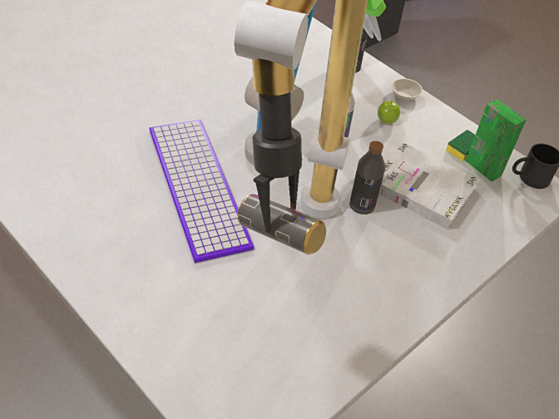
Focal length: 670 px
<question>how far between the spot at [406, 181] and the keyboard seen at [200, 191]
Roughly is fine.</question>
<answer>The distance from the spot at [406, 181] to the keyboard seen at [200, 191] is 0.5 m.</answer>
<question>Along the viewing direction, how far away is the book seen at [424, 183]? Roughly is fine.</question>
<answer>In camera coordinates, the book seen at [424, 183] has a depth of 1.6 m.</answer>
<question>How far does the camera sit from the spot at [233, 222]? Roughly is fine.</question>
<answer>Relative to the camera, the spot at [233, 222] sits at a depth of 1.5 m.</answer>
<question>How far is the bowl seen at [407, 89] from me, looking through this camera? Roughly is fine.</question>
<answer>The estimated depth of the bowl seen at [407, 89] from the camera is 1.9 m.</answer>
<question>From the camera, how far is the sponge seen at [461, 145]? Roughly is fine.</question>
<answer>The sponge seen at [461, 145] lies at roughly 1.7 m from the camera.</answer>
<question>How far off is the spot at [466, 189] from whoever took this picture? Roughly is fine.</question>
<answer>The camera is separated from the spot at [466, 189] by 1.6 m.</answer>
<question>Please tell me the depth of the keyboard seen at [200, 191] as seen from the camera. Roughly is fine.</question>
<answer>The picture puts the keyboard seen at [200, 191] at a depth of 1.5 m.</answer>
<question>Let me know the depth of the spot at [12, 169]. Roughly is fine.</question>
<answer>The z-distance from the camera to the spot at [12, 169] is 1.6 m.</answer>
